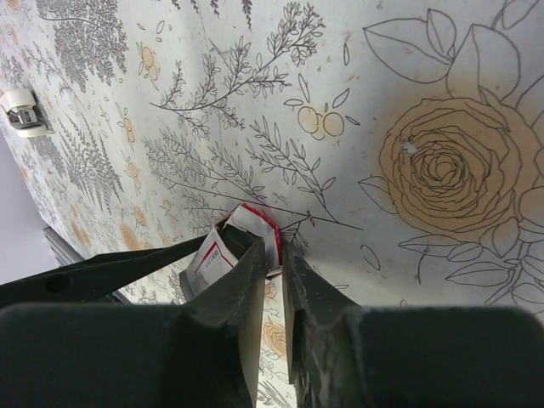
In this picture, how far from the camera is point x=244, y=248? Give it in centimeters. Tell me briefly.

It's roughly 15.3cm from the lens.

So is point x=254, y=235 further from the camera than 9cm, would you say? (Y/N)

Y

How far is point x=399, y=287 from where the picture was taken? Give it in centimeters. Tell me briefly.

Approximately 11.8cm.

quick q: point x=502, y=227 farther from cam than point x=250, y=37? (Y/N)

N

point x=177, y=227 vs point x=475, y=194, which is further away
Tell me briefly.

I think point x=177, y=227.

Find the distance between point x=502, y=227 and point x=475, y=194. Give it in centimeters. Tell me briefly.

That's roughly 1.1cm.

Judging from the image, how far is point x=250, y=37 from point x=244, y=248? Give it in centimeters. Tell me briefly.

About 8.7cm.

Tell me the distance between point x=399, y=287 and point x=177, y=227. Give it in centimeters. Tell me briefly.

Roughly 15.7cm in a straight line.

